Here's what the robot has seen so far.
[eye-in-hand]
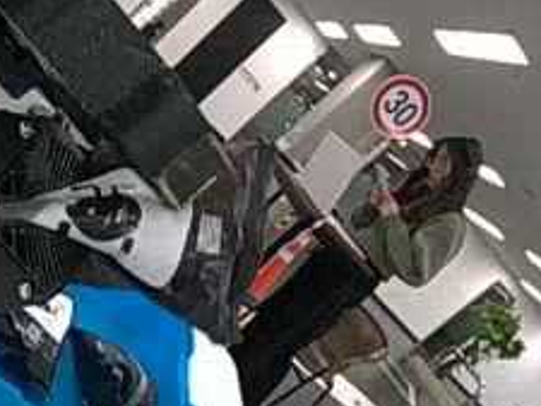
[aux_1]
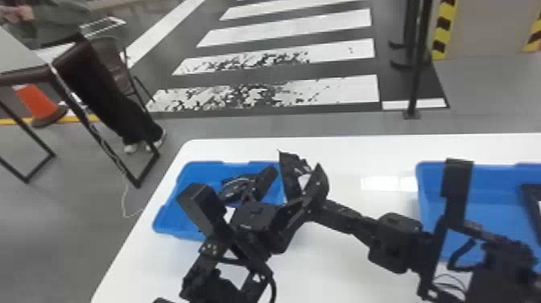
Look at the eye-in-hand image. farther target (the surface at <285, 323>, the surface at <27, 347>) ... The surface at <285, 323>.
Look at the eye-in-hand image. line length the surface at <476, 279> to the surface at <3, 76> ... 8.50 m.
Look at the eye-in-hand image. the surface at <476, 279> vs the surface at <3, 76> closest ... The surface at <3, 76>.
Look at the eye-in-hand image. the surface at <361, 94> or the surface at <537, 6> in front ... The surface at <537, 6>.
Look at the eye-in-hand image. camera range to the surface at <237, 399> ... 0.76 m.
